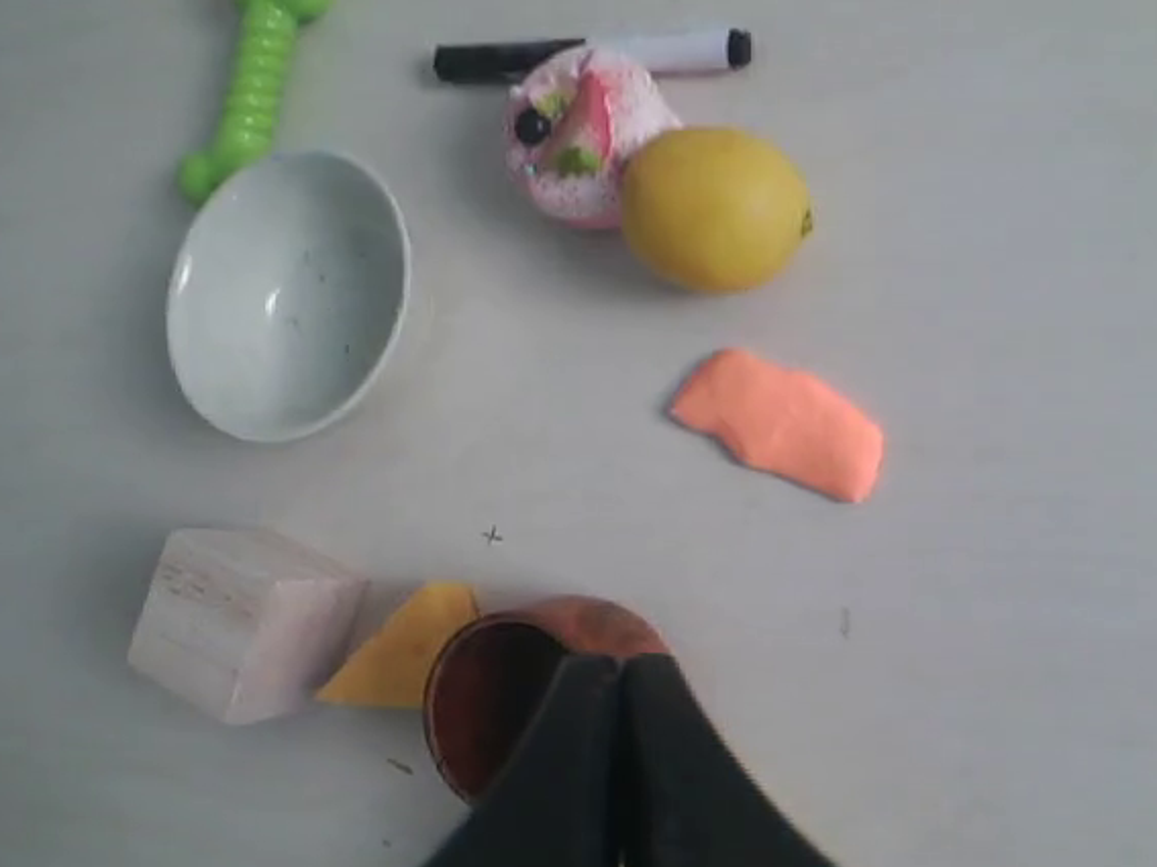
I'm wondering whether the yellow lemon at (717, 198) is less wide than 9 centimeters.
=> Yep.
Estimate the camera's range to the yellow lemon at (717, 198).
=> ~34.0 centimeters.
